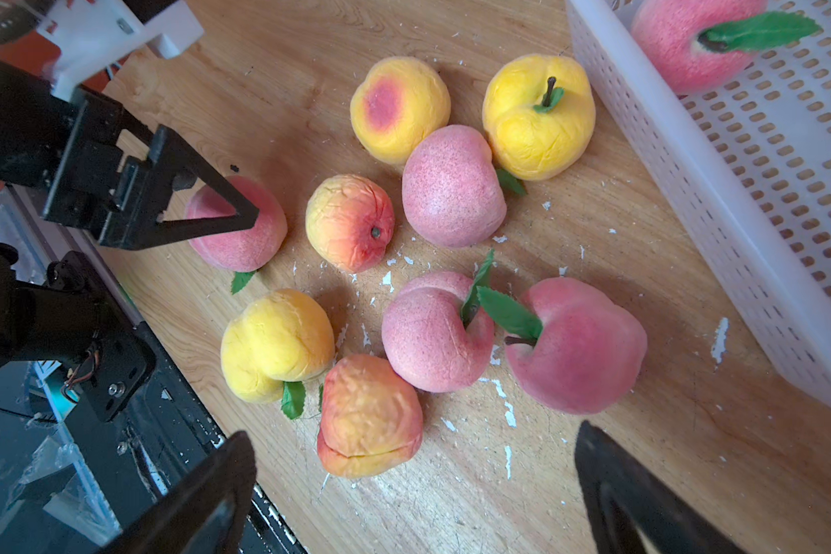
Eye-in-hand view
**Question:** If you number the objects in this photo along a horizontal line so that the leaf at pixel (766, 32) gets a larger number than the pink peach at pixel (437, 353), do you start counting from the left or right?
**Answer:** left

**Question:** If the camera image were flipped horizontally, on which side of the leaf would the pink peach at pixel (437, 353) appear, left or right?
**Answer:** right

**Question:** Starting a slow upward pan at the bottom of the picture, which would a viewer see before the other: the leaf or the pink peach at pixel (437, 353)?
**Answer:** the pink peach

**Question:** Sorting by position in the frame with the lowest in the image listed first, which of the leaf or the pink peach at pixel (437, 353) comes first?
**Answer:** the pink peach

